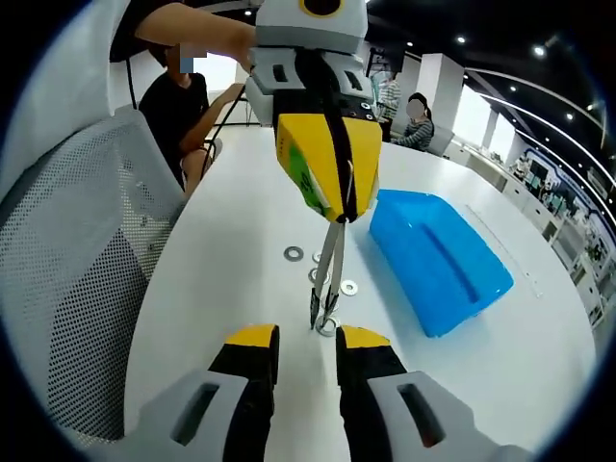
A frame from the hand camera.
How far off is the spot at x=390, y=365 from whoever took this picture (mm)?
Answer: 64
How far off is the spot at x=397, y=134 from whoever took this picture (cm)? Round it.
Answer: 262
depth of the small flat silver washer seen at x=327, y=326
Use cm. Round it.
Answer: 15
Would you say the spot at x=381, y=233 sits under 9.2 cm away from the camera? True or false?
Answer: False
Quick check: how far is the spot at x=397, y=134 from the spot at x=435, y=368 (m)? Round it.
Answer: 3.24
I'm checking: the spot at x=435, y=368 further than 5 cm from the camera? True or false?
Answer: True
